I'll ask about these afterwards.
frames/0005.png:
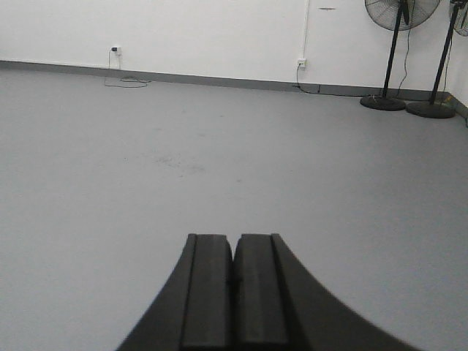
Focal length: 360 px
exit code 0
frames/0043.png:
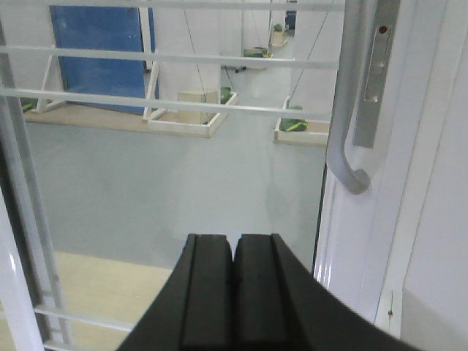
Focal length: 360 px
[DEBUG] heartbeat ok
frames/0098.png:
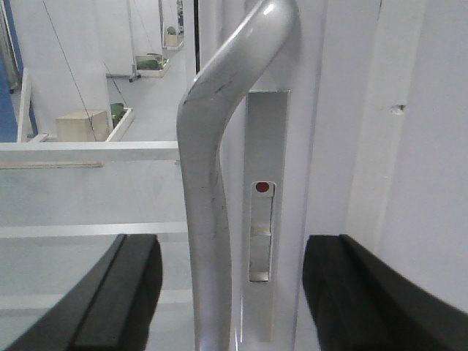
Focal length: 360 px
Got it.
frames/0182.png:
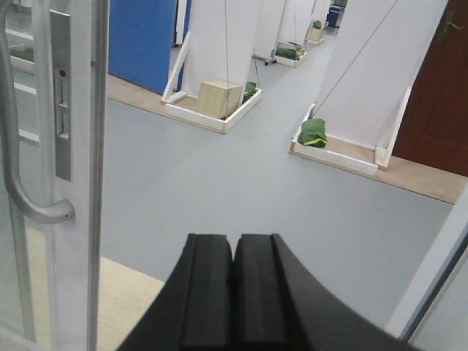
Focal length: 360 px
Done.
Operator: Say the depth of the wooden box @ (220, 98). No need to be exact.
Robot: 9 ft
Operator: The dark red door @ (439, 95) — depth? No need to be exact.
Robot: 9 ft
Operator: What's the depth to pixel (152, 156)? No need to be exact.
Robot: 7 ft
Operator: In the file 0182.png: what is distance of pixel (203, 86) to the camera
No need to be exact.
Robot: 9 ft
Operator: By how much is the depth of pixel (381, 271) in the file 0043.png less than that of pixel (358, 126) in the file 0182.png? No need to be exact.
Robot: 8 ft
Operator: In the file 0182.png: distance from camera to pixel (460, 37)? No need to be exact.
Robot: 8 ft
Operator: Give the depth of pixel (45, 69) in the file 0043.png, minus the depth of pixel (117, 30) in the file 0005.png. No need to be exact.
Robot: -11 ft
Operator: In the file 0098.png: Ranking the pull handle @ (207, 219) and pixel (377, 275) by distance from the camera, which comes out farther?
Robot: the pull handle @ (207, 219)
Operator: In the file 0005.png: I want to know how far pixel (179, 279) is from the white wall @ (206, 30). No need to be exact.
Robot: 13 ft
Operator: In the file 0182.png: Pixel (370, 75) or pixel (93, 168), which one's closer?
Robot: pixel (93, 168)
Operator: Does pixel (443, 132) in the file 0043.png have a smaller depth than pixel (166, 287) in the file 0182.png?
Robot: no
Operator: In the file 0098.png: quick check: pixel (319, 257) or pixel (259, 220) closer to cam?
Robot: pixel (319, 257)
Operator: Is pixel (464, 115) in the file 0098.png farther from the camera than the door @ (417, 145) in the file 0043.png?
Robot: no
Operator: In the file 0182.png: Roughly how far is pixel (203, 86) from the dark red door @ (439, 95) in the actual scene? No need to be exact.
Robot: 6 ft
